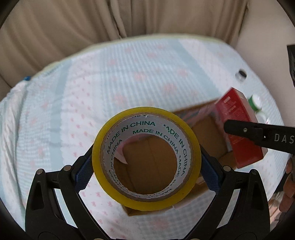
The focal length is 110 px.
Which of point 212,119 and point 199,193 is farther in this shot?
point 212,119

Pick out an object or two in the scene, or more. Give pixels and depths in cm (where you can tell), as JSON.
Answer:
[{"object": "open cardboard box", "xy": [208, 136], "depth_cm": 29.6}, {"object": "red carton", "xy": [238, 114]}]

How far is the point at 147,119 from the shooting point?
10.6 cm

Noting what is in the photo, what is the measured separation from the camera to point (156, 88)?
1.283 feet

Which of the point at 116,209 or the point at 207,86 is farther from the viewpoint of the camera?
the point at 207,86

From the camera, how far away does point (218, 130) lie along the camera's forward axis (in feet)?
1.00

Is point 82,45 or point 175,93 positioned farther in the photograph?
point 82,45

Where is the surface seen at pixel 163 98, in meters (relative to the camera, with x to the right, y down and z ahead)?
(0.055, -0.056, 0.369)

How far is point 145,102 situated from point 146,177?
0.747 feet

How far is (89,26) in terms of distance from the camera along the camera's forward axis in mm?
415

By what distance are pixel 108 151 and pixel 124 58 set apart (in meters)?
0.51

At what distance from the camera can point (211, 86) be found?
40.2 centimetres

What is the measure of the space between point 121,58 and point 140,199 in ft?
1.83

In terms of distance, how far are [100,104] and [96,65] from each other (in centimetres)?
25.6

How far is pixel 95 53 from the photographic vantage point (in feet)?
1.71

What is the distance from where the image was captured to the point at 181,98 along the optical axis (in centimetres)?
37.0

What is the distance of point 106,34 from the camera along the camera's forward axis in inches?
19.82

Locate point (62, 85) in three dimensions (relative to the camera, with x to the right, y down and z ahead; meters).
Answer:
(-0.422, -0.151, 0.426)
